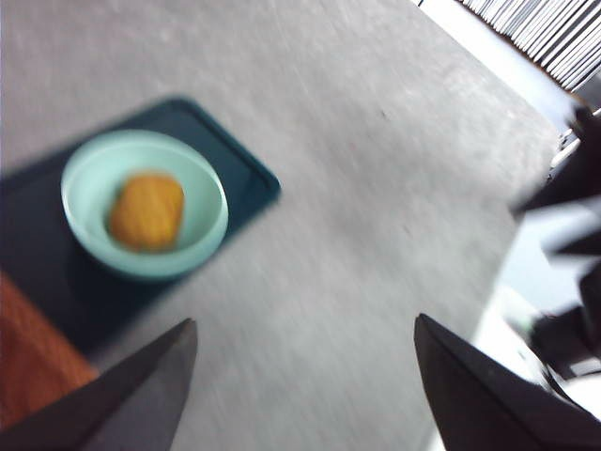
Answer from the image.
please estimate depth for pixel x=193, y=223
Give it in cm. No need to be exact. 39
Tell me the distance from the viewpoint to the yellow-brown fruit seen at x=146, y=211. Give it in cm. No need to be exact. 34
Please tell me the depth of pixel x=208, y=281 as seen from the camera. Give it in cm. No need to be exact. 39
Given 18 centimetres, is the plate seen at x=236, y=173 nearer the camera than that? Answer yes or no. No
Pixel x=31, y=355 — depth? Give it in cm. No need to be exact. 26
What depth would a depth sensor at the camera report for pixel x=231, y=79? Give it in cm. No need to be exact. 54
